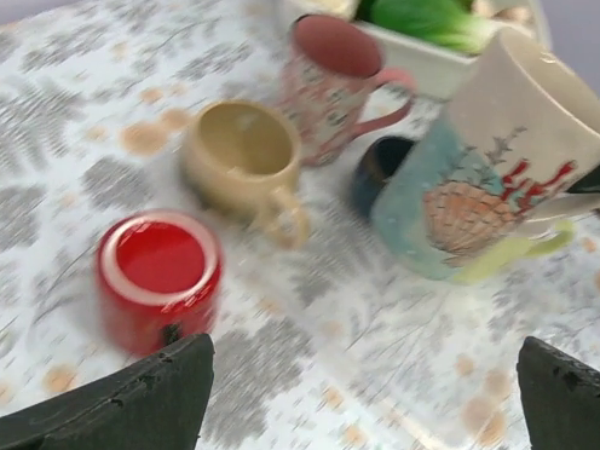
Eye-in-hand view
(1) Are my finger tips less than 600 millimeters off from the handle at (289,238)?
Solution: yes
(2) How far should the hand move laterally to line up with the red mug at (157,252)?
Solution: Should be 141 millimeters left.
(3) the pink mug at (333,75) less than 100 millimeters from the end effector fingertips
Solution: no
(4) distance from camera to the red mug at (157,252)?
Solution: Approximately 352 millimeters.
